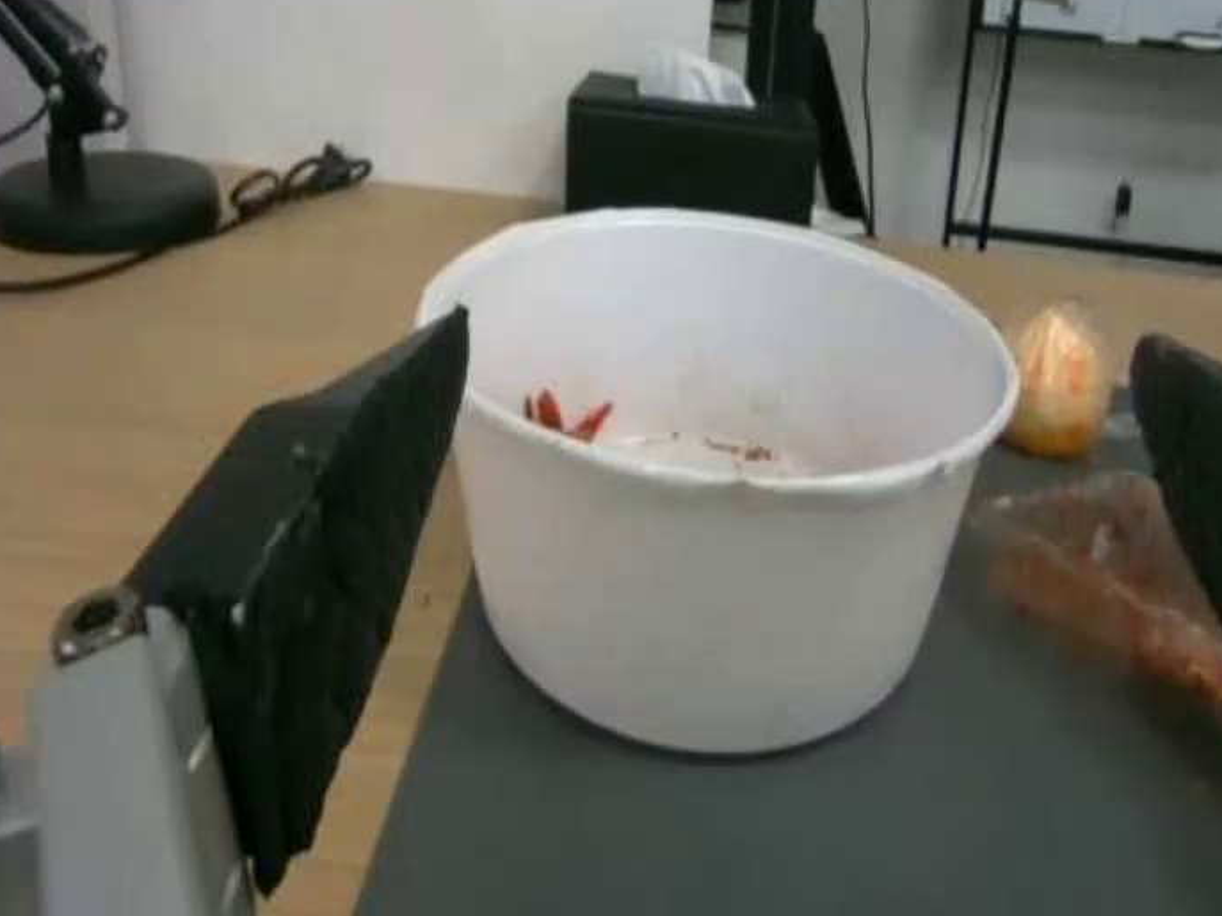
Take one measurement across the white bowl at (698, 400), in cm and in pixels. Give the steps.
Real size ≈ 21.9 cm
Edges: (575, 711), (768, 225)
Size in the image = √((768 - 575)² + (711 - 225)²) = 523 px
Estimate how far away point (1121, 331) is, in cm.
69.1
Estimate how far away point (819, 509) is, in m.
0.25
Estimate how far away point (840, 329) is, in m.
0.43
